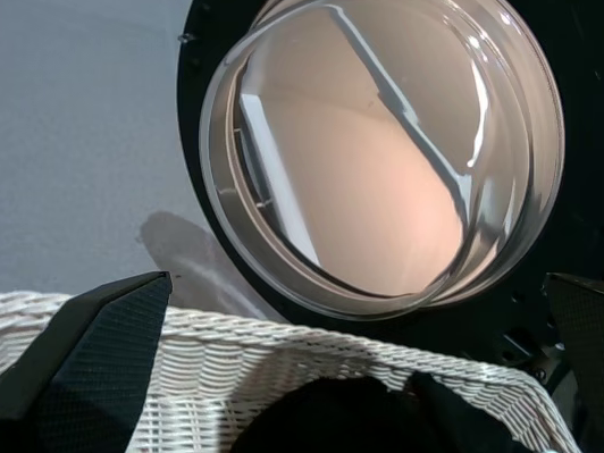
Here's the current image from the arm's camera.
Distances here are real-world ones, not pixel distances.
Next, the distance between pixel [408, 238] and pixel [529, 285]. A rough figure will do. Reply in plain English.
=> Just about 100 millimetres.
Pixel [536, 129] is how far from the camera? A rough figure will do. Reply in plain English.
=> I'd estimate 272 millimetres.
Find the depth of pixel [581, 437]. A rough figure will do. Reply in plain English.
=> Somewhere near 358 millimetres.
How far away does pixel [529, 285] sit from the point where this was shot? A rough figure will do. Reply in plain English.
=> That's 337 millimetres.
